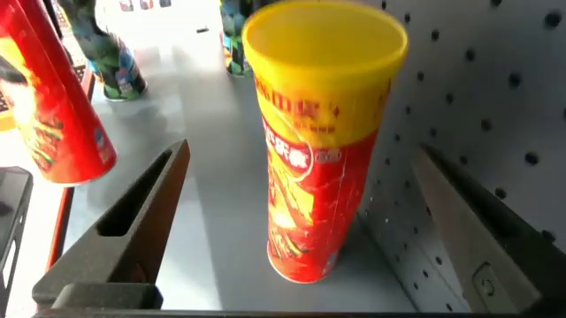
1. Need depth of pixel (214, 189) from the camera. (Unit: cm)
33 centimetres
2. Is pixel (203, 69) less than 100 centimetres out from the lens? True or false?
true
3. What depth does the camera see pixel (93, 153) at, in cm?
30 centimetres
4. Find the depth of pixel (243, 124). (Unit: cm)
40 centimetres
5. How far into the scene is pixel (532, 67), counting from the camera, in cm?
12 centimetres
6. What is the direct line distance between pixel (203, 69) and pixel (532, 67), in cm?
47 centimetres
